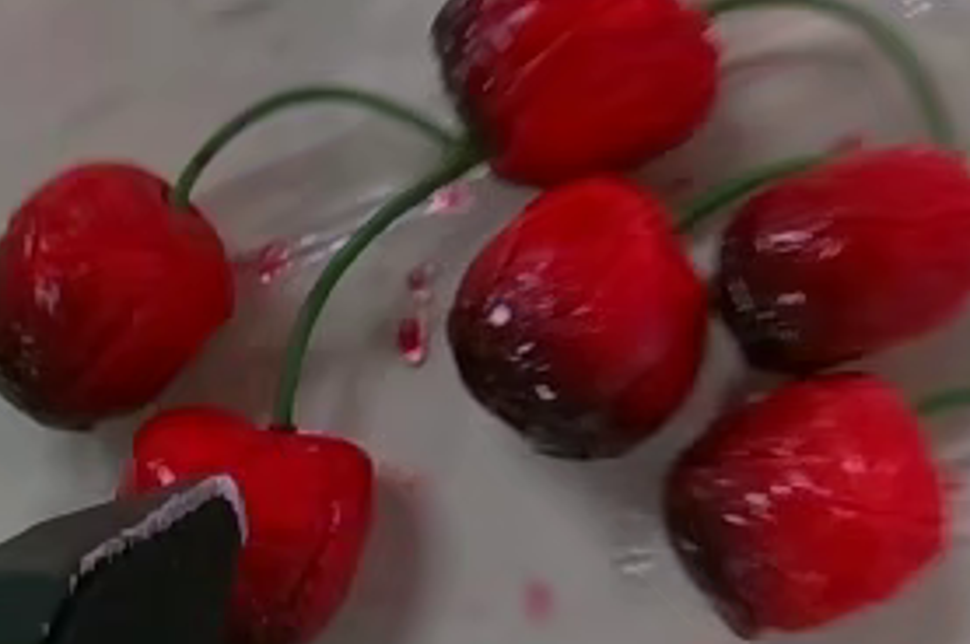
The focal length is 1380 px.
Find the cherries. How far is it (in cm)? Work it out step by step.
Location: (583, 313)
Opposite edges: (496, 414), (676, 233)
Size in the image = sqrt((676 - 496)^2 + (414 - 233)^2) = 255 px
Real size ≈ 2.8 cm
Depth = focal length * real size / size in the image = 1380 * 2.8 / 255 = 15.2 cm
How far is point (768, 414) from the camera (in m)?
0.15
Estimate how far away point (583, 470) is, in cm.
16.7
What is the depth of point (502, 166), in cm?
15.9
